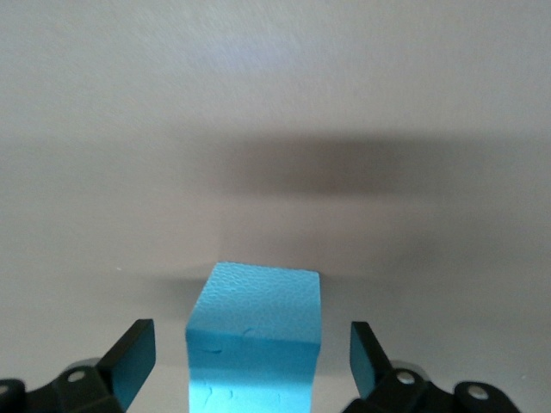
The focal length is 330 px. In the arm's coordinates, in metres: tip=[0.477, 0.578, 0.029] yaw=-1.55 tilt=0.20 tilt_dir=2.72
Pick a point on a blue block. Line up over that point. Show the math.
Blue block: at (253, 331)
Going straight down, the gripper lands at: (255, 329)
Offset right in the image ~ 0.001 m
Offset up in the image ~ 0.010 m
Image right, in the arm's axes = (cos(yaw), sin(yaw)) = (cos(-1.55), sin(-1.55)) = (0.021, -1.000)
Image up, in the arm's axes = (-sin(yaw), cos(yaw)) = (1.000, 0.021)
Move = offset right * image right + offset up * image up = 0.001 * (0.021, -1.000) + 0.010 * (1.000, 0.021) = (0.010, -0.001) m
Goal = tip + move = (0.477, 0.578) + (0.010, -0.001) = (0.487, 0.577) m
Distance to move = sqrt(0.010**2 + (-0.001)**2) = 0.010 m
Lined up to begin with (within 0.02 m)? 0.010 < 0.02, so yes
